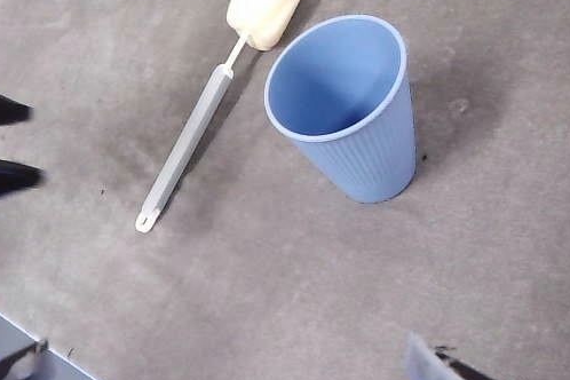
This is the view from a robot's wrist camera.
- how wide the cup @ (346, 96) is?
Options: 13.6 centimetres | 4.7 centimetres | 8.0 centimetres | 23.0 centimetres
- 8.0 centimetres
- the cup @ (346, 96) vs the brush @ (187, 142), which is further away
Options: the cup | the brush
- the brush
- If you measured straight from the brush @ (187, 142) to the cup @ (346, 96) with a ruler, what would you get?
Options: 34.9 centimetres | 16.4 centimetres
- 16.4 centimetres
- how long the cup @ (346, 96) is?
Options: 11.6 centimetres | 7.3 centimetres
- 11.6 centimetres
